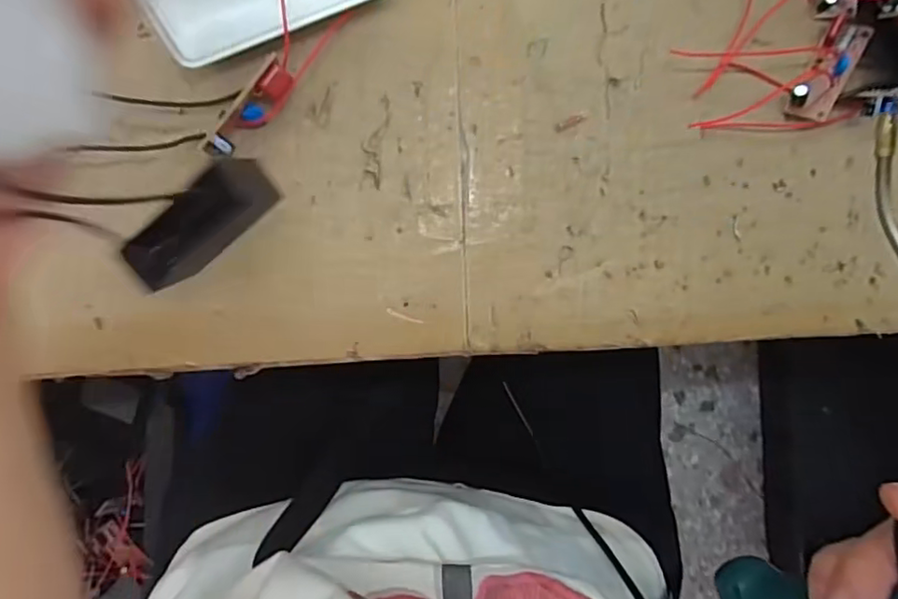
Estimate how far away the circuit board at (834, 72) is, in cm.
25.4
